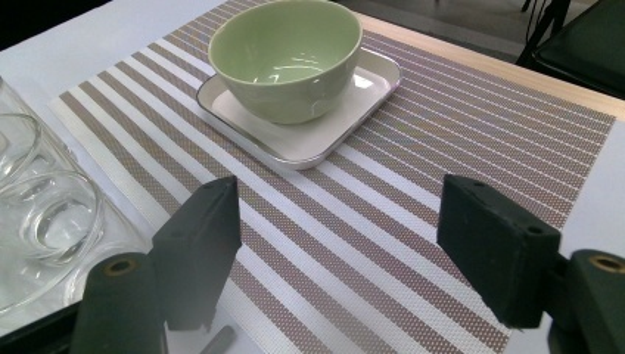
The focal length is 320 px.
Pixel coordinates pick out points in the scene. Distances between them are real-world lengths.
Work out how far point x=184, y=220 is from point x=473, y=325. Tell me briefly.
The straight-line distance between point x=184, y=220 and point x=473, y=325 is 17.5 centimeters.

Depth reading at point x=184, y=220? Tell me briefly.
By my estimate, point x=184, y=220 is 7.3 centimeters from the camera.

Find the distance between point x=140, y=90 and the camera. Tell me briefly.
From the lens, point x=140, y=90 is about 34.1 centimeters away.

